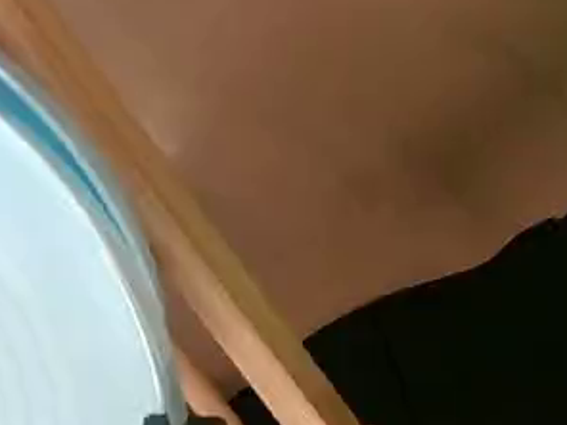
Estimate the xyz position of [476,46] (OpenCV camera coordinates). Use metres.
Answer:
(0.119, -0.103, 0.468)

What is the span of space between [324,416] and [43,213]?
0.285 feet

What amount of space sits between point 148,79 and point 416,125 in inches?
7.64

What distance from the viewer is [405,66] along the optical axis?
46.4 cm

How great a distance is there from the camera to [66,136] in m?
0.144

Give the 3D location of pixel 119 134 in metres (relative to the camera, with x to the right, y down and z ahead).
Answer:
(-0.039, -0.018, 0.174)

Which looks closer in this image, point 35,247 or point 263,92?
point 35,247

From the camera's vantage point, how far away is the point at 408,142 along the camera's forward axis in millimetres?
526

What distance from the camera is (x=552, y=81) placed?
1.694 feet

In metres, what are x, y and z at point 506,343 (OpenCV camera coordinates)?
(0.188, 0.111, 0.647)

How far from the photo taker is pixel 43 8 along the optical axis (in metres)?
0.170

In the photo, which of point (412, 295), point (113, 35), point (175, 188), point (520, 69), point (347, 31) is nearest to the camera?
point (175, 188)

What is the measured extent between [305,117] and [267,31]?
0.260 ft

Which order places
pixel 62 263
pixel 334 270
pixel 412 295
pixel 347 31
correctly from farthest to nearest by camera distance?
pixel 412 295
pixel 334 270
pixel 347 31
pixel 62 263

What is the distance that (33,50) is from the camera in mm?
164

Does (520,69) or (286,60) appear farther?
(520,69)

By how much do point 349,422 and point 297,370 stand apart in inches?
0.87

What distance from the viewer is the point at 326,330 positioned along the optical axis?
72.1 centimetres

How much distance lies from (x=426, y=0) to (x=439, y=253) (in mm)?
287

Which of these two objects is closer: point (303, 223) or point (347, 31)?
point (347, 31)

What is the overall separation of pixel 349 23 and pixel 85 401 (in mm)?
311

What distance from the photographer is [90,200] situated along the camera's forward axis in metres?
0.147

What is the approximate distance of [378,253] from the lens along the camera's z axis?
0.633 meters
